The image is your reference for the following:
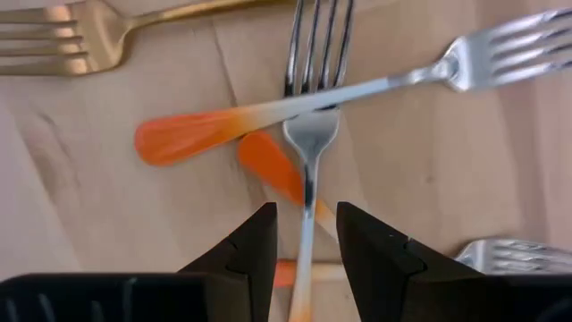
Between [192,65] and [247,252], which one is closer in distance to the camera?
[247,252]

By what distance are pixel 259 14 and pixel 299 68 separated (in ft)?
0.090

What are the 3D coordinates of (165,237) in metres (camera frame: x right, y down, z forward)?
(-0.055, 0.035, 0.135)

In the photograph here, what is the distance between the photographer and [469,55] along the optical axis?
13.1cm

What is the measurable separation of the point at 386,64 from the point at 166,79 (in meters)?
0.096

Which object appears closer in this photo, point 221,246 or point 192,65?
point 221,246

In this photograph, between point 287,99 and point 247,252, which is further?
point 287,99

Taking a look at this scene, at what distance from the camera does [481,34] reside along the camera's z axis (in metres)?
0.130

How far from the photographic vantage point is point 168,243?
13.6 centimetres

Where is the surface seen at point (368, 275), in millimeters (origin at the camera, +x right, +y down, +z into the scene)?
(23, 31, 79)

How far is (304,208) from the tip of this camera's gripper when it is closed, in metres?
0.027

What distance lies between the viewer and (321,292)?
146 mm

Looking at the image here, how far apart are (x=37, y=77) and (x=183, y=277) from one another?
0.434 ft

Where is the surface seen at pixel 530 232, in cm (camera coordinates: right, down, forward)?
(13.0, 3.7, 15.1)

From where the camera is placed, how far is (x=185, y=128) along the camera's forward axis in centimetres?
12.5

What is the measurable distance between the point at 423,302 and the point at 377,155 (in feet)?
0.289

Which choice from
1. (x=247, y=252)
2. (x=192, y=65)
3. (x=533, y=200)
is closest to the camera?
(x=247, y=252)

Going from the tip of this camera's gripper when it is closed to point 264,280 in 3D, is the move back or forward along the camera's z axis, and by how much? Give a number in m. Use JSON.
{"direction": "back", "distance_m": 0.037}

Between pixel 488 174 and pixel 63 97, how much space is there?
0.653 ft

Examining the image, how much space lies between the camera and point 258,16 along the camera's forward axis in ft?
0.397

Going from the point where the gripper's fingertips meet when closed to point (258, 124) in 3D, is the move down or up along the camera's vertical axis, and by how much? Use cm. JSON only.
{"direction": "up", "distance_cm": 3.5}

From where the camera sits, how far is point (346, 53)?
0.415ft

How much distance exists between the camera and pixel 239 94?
0.126 m

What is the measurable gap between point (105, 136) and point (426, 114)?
145 millimetres

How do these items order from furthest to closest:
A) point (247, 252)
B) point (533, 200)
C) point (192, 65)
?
point (533, 200) → point (192, 65) → point (247, 252)

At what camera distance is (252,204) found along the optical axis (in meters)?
0.135

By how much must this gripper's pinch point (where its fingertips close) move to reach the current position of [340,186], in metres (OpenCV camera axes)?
(0.016, -0.007, 0.028)
